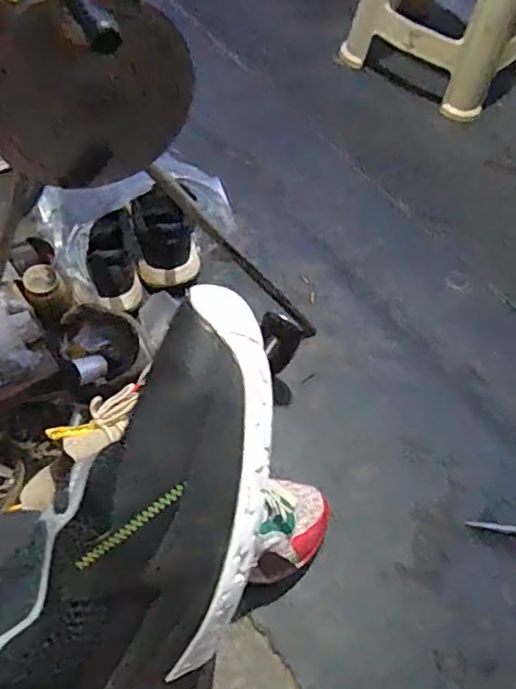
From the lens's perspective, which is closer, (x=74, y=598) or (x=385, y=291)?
(x=74, y=598)

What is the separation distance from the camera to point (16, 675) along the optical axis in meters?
0.206

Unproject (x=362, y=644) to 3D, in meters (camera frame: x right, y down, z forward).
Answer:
(0.119, 0.340, 0.685)

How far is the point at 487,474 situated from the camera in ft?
2.552

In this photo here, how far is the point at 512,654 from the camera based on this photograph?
2.202 feet

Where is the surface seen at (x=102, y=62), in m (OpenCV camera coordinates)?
(-0.111, -0.204, 0.432)

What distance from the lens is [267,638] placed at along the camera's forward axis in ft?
2.248

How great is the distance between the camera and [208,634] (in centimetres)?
21.6

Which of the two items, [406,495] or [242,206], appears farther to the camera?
[242,206]

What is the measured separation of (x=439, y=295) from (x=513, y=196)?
0.279 m

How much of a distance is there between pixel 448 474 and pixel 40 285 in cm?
57.8

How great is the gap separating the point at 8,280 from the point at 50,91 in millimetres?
360

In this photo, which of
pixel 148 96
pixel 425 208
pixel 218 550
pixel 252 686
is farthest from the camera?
pixel 425 208

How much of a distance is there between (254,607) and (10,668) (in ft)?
1.743

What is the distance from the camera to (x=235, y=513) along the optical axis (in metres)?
0.205

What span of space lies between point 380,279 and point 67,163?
56.2 centimetres

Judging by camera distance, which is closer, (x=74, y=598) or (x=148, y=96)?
(x=74, y=598)

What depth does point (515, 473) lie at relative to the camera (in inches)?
30.67

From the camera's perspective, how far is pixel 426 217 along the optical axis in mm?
1005

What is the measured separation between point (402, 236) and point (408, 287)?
0.102 metres

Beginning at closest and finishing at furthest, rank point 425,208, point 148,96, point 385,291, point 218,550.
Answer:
point 218,550 < point 148,96 < point 385,291 < point 425,208

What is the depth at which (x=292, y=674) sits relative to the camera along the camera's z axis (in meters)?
0.668

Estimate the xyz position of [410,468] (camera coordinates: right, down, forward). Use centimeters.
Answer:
(20.1, 16.2, 78.4)
